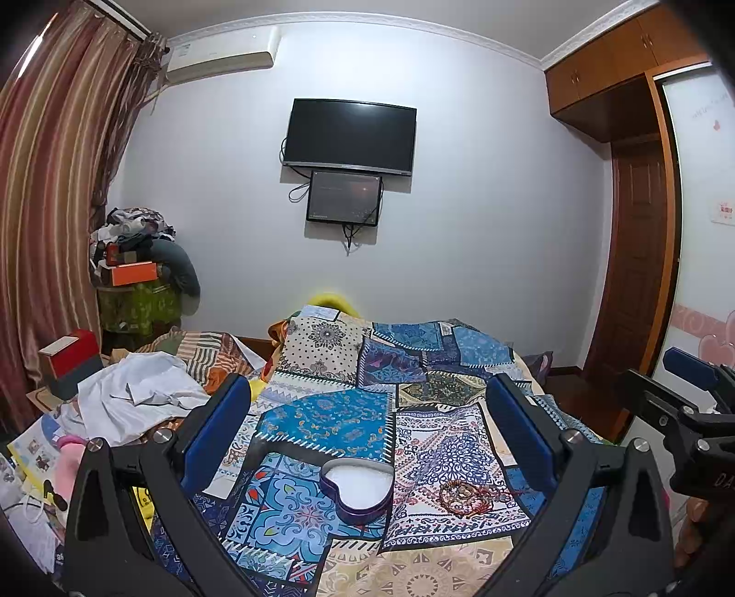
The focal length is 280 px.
How far does the heart-shaped box near (x=359, y=489) lie from the point of view of this shot? In cm, please. Leave out the unit.
29

What's the range from the camera to point (x=350, y=525)? In cm, please. Leave out the unit.
26

is point (x=144, y=357) behind the patchwork bedspread near (x=331, y=423) depth-wise
Yes or no?
Yes.

